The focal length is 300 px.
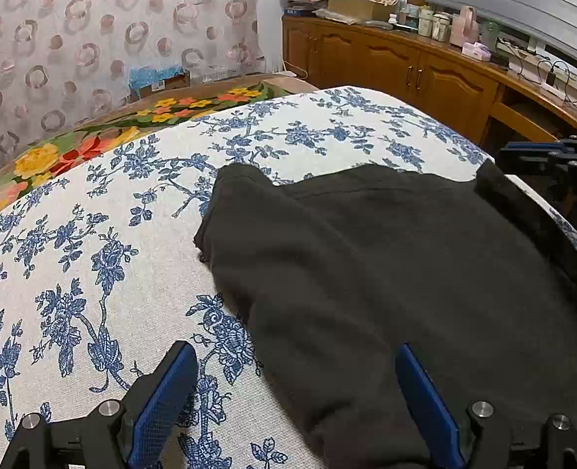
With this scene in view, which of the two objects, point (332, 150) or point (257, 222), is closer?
point (257, 222)

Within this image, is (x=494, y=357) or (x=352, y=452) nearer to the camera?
(x=352, y=452)

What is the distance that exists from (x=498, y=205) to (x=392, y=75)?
1326 millimetres

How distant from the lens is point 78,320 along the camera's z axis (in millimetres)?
120

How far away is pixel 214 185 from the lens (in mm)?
155

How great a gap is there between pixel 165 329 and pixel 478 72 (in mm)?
1264

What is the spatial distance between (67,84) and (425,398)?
76.50 inches

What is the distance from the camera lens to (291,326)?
0.325 ft

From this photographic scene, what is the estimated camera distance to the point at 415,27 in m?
1.236

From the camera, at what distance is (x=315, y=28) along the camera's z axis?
4.883ft

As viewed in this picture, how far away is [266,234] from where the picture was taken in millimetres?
126

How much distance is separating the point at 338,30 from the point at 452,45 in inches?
23.38

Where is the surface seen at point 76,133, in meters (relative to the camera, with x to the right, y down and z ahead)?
(-0.804, -0.413, 0.917)

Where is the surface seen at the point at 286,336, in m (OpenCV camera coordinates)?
(-0.001, 0.034, 0.098)

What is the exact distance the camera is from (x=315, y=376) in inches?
3.48

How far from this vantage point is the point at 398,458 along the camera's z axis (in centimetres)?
6.5

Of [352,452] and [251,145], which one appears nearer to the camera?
[352,452]

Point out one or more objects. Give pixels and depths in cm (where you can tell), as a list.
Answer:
- patterned curtain (82, 28)
- blue-flowered white cloth (82, 284): 13.5 cm
